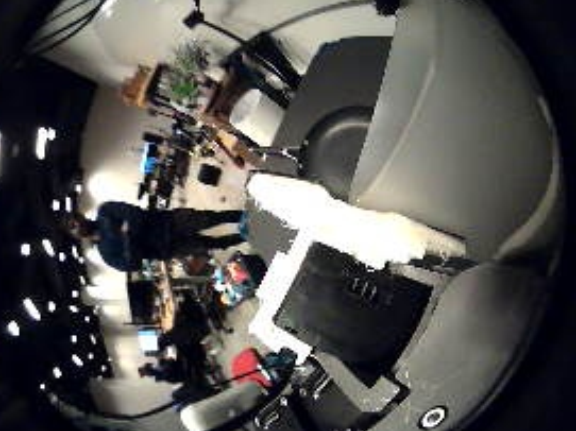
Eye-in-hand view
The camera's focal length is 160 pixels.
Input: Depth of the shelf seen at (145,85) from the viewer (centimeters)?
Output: ~97.4 centimeters
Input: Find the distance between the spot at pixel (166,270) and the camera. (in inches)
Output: ~63.9 inches
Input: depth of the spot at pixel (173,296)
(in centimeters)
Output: ~145.3 centimeters
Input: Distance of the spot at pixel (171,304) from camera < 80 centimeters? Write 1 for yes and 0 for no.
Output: 0
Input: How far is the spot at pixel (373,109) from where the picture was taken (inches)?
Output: ~12.0 inches
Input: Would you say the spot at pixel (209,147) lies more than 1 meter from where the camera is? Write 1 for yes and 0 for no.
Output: 1
